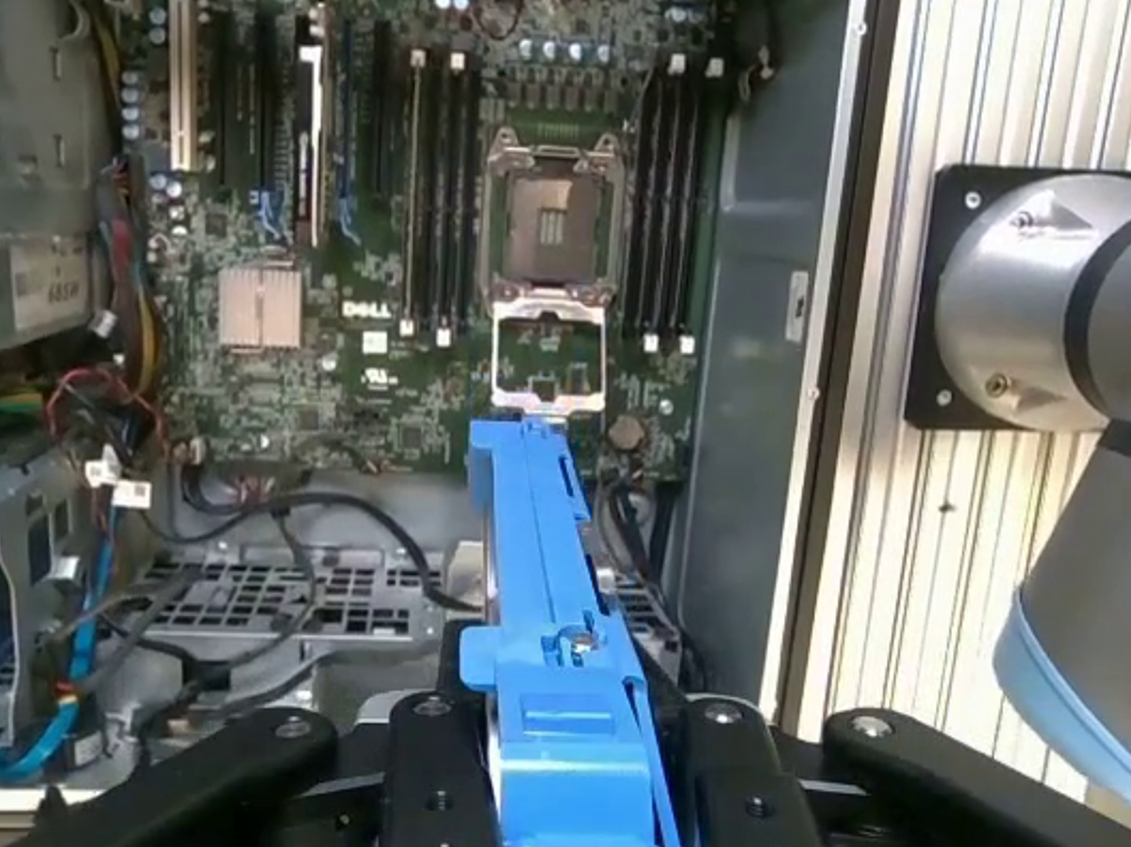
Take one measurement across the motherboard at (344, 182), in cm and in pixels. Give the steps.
Physical size ≈ 31.6 cm
Endpoints: (137, 179), (715, 189)
Size in the image = √((715 − 137)² + (189 − 179)²) = 578 px
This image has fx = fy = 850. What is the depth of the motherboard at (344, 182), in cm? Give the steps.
Distance from the camera = focal length × physical size ÷ size in the image = 850 × 31.6 ÷ 578 = 46.5 cm
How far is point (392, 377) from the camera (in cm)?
48.5
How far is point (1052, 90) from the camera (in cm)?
49.7
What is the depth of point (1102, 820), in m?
0.09
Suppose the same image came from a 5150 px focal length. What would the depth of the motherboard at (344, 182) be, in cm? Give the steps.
Distance from the camera = focal length × physical size ÷ size in the image = 5150 × 31.6 ÷ 578 = 281.6 cm
